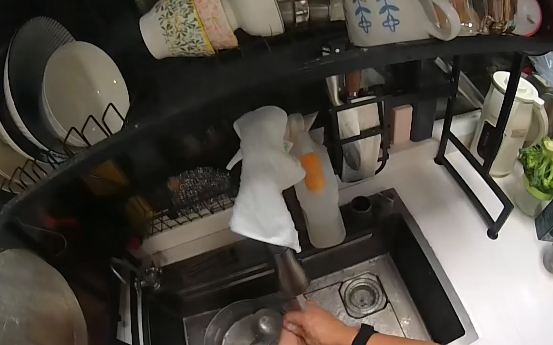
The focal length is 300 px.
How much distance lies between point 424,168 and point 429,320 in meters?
0.421

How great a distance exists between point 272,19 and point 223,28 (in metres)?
0.062

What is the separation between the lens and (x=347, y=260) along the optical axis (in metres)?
1.004

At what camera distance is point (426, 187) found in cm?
73.2

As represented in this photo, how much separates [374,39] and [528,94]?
57.1cm

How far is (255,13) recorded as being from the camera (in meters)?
0.332

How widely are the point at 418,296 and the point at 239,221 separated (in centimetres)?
58.6

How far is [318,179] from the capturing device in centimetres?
50.7

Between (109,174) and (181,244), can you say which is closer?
(109,174)

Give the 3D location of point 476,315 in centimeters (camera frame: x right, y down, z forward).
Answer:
(41.7, 28.3, 45.2)

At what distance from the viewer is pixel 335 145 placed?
58.6cm

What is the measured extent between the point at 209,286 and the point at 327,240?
0.346m

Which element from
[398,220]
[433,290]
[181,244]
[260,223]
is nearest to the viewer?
[260,223]

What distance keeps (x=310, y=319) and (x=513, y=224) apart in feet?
1.946

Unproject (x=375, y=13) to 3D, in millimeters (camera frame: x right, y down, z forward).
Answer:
(90, -157, 242)

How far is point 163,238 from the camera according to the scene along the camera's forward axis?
795 mm

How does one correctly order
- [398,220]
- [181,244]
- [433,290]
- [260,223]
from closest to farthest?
[260,223] → [433,290] → [398,220] → [181,244]

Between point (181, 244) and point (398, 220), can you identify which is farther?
point (181, 244)

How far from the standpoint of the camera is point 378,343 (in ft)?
1.156

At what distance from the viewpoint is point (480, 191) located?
0.604 m

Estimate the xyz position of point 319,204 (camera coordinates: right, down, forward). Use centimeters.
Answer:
(8.0, 5.8, 54.0)

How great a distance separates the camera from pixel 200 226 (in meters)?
0.816

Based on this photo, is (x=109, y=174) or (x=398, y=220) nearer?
(x=109, y=174)
